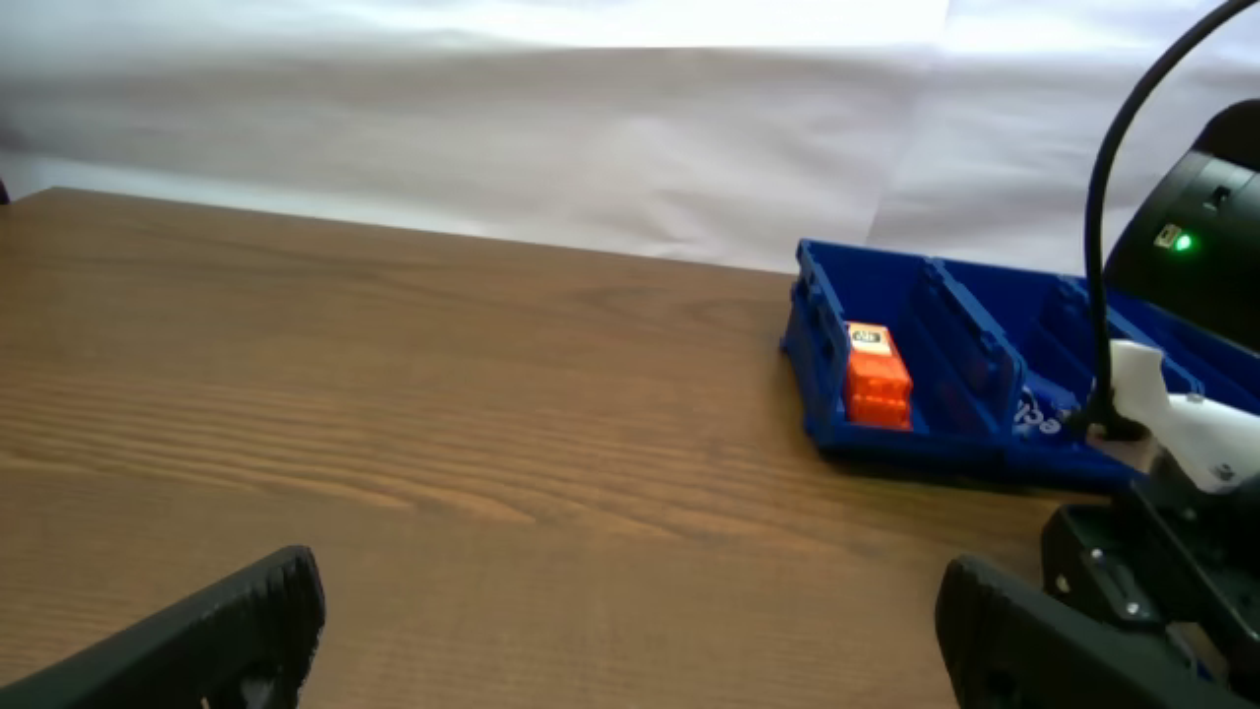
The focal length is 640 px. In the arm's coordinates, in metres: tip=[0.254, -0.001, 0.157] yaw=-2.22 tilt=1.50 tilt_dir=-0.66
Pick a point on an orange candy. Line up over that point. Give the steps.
Orange candy: at (879, 375)
Spot straight below the gripper: below the picture
Error right in the picture ≈ 0.160 m
Error up in the picture ≈ 0.279 m
Picture right, in the arm's axes = (cos(yaw), sin(yaw)) = (cos(-2.22), sin(-2.22)) = (-0.605, -0.797)
Picture up, in the arm's axes = (-sin(yaw), cos(yaw)) = (0.797, -0.605)
Move = error right * picture right + error up * picture up = 0.160 * (-0.605, -0.797) + 0.279 * (0.797, -0.605) = (0.126, -0.296) m
Target = tip + move = (0.254, -0.001) + (0.126, -0.296) = (0.380, -0.297) m
Length of the move = sqrt(0.126^2 + (-0.296)^2) = 0.322 m
Lined up before moving (within 0.02 m)? 0.322 >= 0.02, so no
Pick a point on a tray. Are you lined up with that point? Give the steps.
Tray: at (945, 444)
Spot straight below the gripper: below the picture
Error right in the picture ≈ 0.192 m
Error up in the picture ≈ 0.237 m
Picture right, in the arm's axes = (cos(yaw), sin(yaw)) = (cos(-2.22), sin(-2.22)) = (-0.605, -0.797)
Picture up, in the arm's axes = (-sin(yaw), cos(yaw)) = (0.797, -0.605)
Move = error right * picture right + error up * picture up = 0.192 * (-0.605, -0.797) + 0.237 * (0.797, -0.605) = (0.073, -0.296) m
Target = tip + move = (0.254, -0.001) + (0.073, -0.296) = (0.327, -0.297) m
Length of the move = sqrt(0.073^2 + (-0.296)^2) = 0.305 m
Lined up (within 0.02 m)? 0.305 >= 0.02, so no
